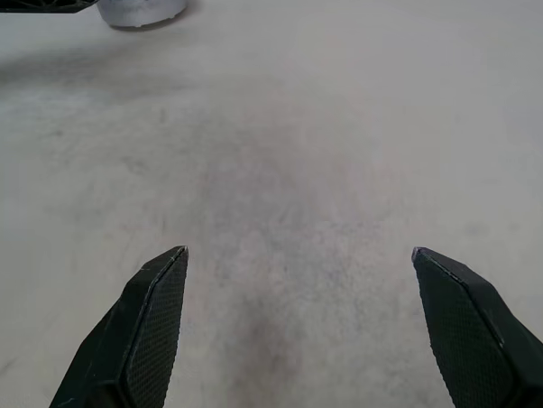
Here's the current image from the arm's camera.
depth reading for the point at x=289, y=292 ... 14.2 cm
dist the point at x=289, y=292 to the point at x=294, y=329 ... 1.5 cm
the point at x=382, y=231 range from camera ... 16.0 cm
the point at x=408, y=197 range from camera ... 17.2 cm
